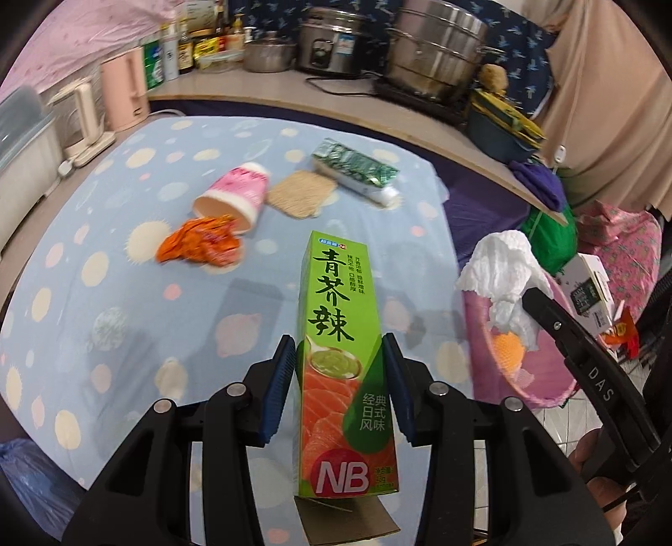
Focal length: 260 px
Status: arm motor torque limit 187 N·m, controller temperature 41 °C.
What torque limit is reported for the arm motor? The reported torque limit for the arm motor is 187 N·m.
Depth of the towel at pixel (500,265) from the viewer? Around 15.2 centimeters.
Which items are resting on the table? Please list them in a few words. Upright green box, paper cup, crumpled orange item, tan sponge-like pad, green-and-silver packet
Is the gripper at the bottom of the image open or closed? The gripper is open, with its jaws apart on either side of the box.
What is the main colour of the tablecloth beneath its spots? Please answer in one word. Blue
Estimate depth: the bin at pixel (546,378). Around 29.3 centimeters.
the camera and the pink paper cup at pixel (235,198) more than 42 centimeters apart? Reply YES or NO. NO.
